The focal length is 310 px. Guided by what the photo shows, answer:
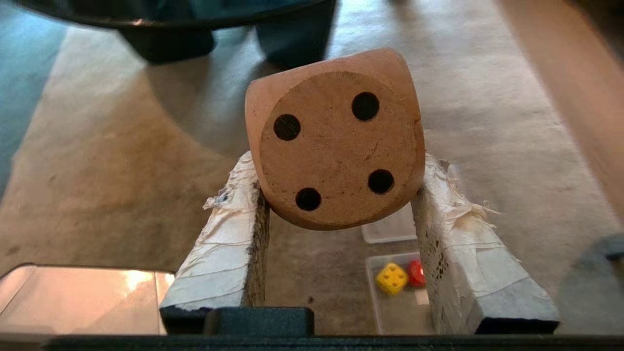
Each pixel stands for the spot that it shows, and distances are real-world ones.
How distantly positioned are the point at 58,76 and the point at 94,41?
0.170 m

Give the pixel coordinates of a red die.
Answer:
[416,273]

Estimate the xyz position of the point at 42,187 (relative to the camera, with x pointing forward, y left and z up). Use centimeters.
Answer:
(81.6, 70.8, -2.3)

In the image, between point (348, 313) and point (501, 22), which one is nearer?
point (348, 313)

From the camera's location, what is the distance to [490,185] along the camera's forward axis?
2.693 feet

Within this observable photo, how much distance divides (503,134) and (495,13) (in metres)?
0.542

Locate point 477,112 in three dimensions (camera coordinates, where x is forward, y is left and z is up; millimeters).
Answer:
(927, -488, 196)

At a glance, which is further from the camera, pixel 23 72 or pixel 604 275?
pixel 23 72

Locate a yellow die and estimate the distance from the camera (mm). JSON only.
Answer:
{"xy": [391, 279], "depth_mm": 679}

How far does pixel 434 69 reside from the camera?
1.001m

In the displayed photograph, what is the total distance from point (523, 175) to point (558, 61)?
0.495 metres

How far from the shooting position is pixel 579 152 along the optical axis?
87.1cm

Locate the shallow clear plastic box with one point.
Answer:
[390,312]

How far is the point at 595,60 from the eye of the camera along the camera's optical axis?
1.036 metres

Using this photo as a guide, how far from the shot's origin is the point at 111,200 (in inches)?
31.54

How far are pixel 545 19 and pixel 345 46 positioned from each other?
0.747m

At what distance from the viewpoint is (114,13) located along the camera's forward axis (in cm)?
45.5

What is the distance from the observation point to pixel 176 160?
2.793ft

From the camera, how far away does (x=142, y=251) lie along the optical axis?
74.5 cm

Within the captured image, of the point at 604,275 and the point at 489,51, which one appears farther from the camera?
the point at 489,51
